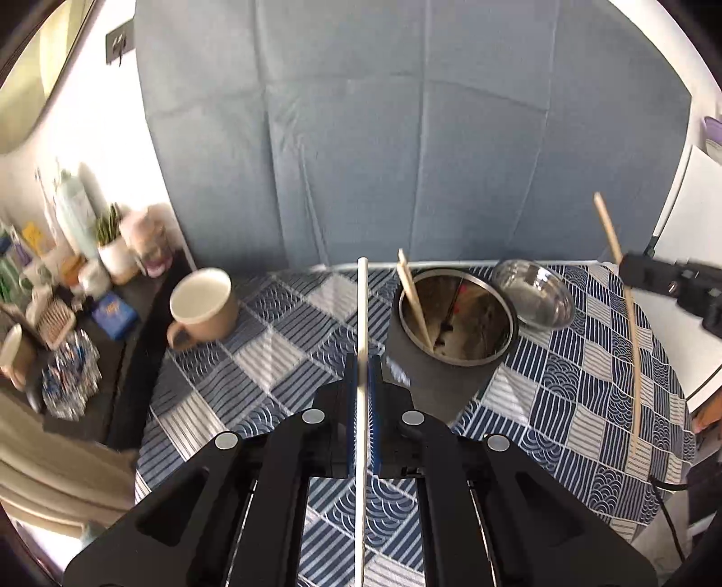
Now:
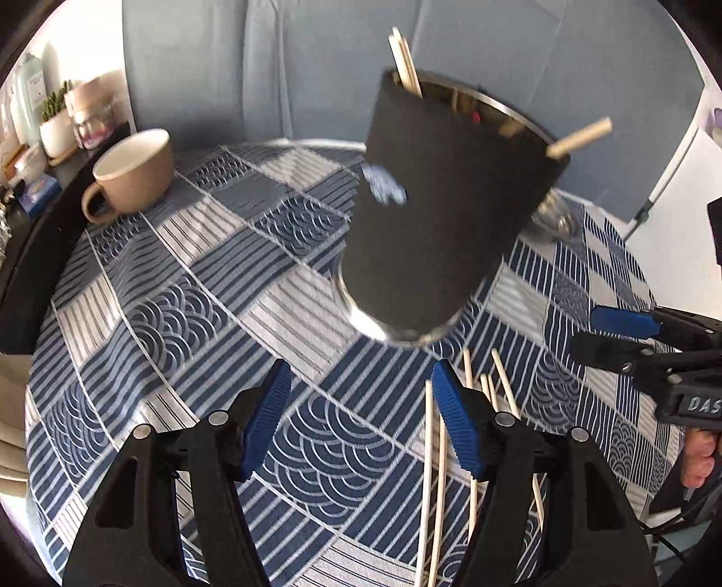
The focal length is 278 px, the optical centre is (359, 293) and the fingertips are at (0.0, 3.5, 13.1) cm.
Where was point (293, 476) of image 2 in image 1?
[351, 520]
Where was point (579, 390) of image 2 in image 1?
[560, 452]
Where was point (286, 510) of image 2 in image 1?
[347, 540]
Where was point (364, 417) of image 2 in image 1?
[395, 485]
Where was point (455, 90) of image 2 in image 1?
[446, 275]
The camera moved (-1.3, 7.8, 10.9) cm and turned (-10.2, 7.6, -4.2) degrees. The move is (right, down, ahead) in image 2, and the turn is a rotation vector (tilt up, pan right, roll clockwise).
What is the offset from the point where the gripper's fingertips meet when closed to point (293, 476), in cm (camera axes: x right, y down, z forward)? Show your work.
In image 1: (351, 520)
Lens distortion: too large to triangulate
Estimated depth ≈ 14.1 cm
Right of the camera ≈ -4.1 cm
Down from the camera ≈ 11.2 cm
Offset = (right, down, depth) - fingertips = (-4.1, 11.2, 14.1) - (0.0, 3.5, 13.1) = (-4.1, 7.7, 1.0) cm
If I closed now, would that point be between the fingertips? no
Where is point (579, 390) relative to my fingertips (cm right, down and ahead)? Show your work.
In image 1: (560, 452)
Lens distortion: too large to triangulate
Estimated depth ≈ 20.6 cm
Right of the camera ≈ 22.6 cm
Down from the camera ≈ 9.9 cm
Offset = (right, down, depth) - fingertips = (22.6, 9.9, 20.6) - (0.0, 3.5, 13.1) = (22.6, 6.4, 7.5) cm
If I closed now, would that point be between the fingertips? no
